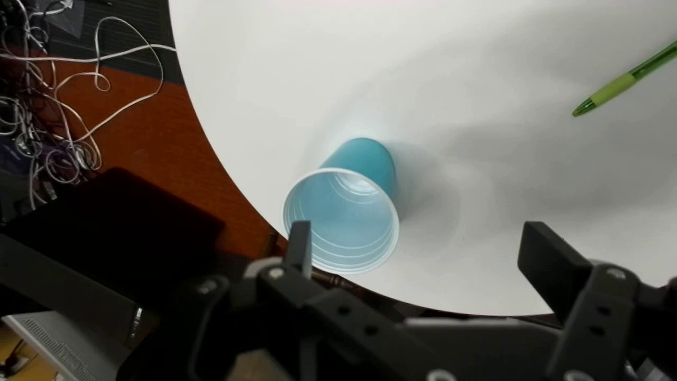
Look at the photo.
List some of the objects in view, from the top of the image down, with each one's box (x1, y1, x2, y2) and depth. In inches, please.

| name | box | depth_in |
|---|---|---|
| green pen | [573, 41, 677, 116] | 12.4 |
| white cable | [0, 96, 26, 126] | 54.3 |
| white cable | [14, 130, 44, 158] | 57.0 |
| blue plastic cup | [282, 138, 399, 274] | 16.3 |
| gray electronic device | [2, 311, 131, 381] | 50.5 |

